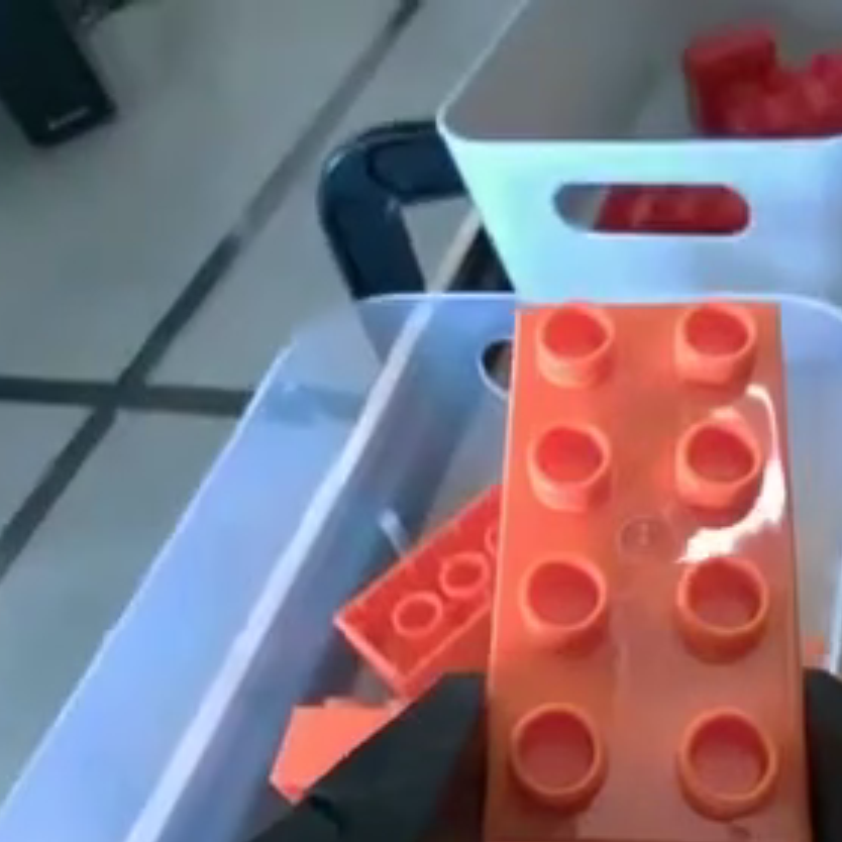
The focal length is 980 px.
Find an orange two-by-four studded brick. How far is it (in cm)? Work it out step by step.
Position in the image: (643, 686)
Opposite edges: (498, 586), (795, 586)
Apparent span = 795 − 498 = 297 px
True span ≈ 3.1 cm
Depth = focal length × true span / apparent span = 980 × 3.1 / 297 = 10.2 cm
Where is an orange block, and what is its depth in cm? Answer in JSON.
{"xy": [413, 622], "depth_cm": 25.3}
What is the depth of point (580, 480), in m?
0.108
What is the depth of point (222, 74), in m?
2.744
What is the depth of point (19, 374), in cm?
198.4
